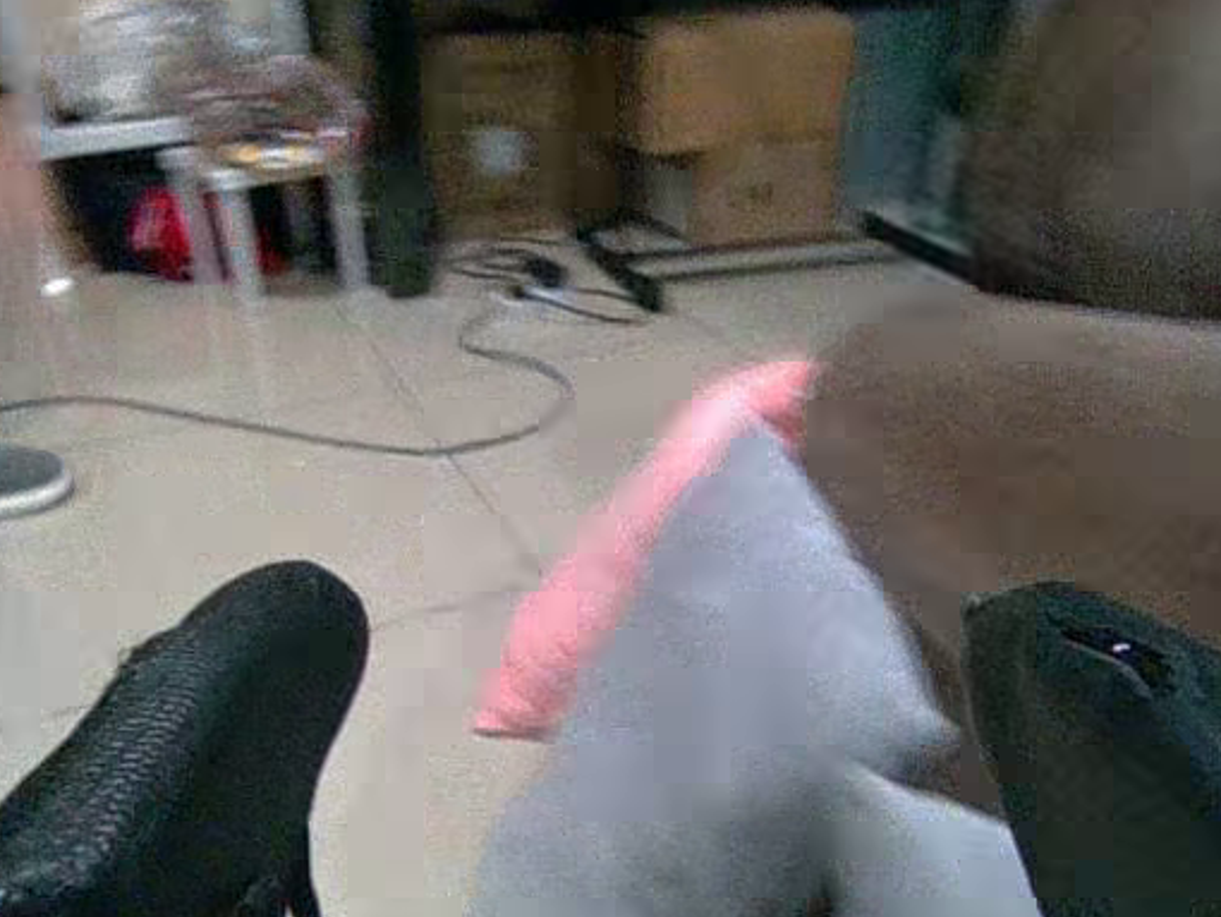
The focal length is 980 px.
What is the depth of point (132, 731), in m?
0.067
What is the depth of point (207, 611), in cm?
8.6
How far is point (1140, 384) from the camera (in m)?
0.525
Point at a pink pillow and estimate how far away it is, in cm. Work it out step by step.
Location: (568, 614)
Edge pixels: (477, 731), (797, 359)
Size in the image = sqrt((797 - 477)**2 + (731 - 359)**2) = 491 px
Real size ~ 43.5 cm
Distance from the camera = focal length * real size / size in the image = 980 * 43.5 / 491 = 86.8 cm
